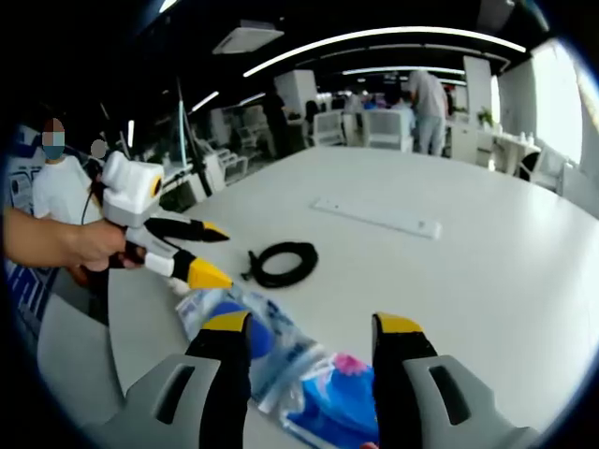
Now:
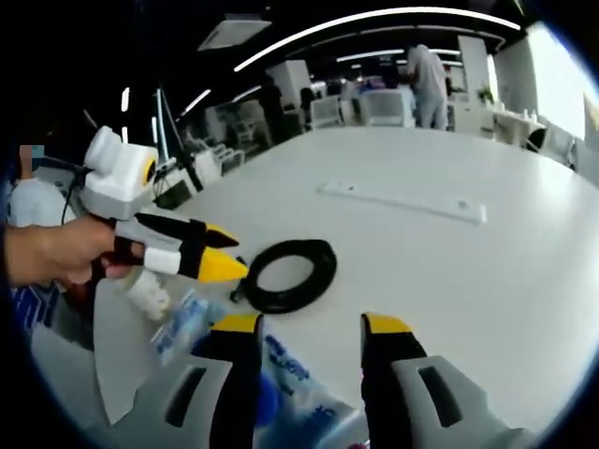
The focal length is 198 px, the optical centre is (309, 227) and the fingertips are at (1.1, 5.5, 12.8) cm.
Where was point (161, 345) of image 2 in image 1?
[186, 311]
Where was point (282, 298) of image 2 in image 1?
[279, 279]
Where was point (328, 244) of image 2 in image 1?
[313, 246]
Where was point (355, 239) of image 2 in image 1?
[333, 244]
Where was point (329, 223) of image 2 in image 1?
[317, 231]
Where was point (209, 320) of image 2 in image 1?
[227, 292]
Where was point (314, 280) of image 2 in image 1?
[301, 268]
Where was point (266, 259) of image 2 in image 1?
[269, 253]
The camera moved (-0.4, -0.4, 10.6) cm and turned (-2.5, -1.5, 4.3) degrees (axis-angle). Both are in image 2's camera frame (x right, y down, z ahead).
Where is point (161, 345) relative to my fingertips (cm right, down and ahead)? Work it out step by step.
Match in image 1: (186, 311)
Lens distortion: too large to triangulate
Depth by eye ≈ 14.9 cm
Right of the camera ≈ -17.0 cm
Down from the camera ≈ 13.6 cm
Offset = (right, down, depth) - fingertips = (-17.0, 13.6, 14.9) - (1.1, 5.5, 12.8) = (-18.1, 8.1, 2.1) cm
Would the fingertips close on that exact spot? no
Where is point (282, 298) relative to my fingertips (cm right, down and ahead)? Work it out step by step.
Match in image 1: (279, 279)
Lens distortion: too large to triangulate
Depth by eye ≈ 18.5 cm
Right of the camera ≈ -2.7 cm
Down from the camera ≈ 7.0 cm
Offset = (right, down, depth) - fingertips = (-2.7, 7.0, 18.5) - (1.1, 5.5, 12.8) = (-3.8, 1.5, 5.7) cm
Would the fingertips close on that exact spot? no
